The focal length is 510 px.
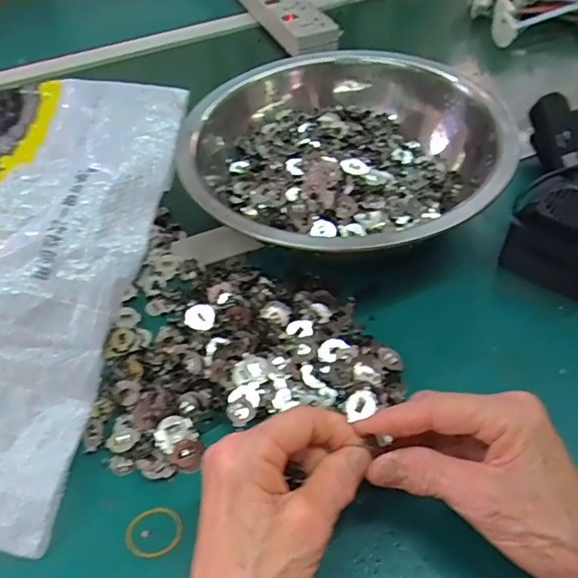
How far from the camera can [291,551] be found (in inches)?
8.37

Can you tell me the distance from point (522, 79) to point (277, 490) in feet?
1.940

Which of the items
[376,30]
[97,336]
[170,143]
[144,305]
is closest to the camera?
[97,336]

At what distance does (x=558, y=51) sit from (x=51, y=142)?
0.696 metres

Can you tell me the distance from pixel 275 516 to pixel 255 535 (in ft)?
0.037

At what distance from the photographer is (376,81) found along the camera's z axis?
19.40 inches

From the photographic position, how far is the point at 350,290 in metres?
0.398

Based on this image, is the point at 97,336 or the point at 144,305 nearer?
the point at 97,336

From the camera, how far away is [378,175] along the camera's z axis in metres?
0.398

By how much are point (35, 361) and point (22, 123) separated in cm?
20.0

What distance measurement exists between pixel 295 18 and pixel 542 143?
1.222 ft

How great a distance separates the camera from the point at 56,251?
29.9 cm

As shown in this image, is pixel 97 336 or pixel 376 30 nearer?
pixel 97 336

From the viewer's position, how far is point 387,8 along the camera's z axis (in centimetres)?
80.8

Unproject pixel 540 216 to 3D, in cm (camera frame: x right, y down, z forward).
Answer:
(17.5, -5.0, 35.8)

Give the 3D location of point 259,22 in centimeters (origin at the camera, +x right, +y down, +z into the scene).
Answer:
(-4.3, -38.7, 74.4)

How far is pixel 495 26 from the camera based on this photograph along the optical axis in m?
0.657

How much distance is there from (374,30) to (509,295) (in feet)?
2.003

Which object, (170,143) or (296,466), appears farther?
(170,143)

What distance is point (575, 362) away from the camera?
343 millimetres

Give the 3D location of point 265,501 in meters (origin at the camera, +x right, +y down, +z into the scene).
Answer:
(-0.010, 0.092, 0.222)

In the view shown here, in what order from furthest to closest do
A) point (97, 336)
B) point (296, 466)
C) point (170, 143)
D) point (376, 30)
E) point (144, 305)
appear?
point (376, 30) > point (144, 305) > point (170, 143) > point (97, 336) > point (296, 466)

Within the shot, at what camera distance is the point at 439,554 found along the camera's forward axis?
27.3 cm
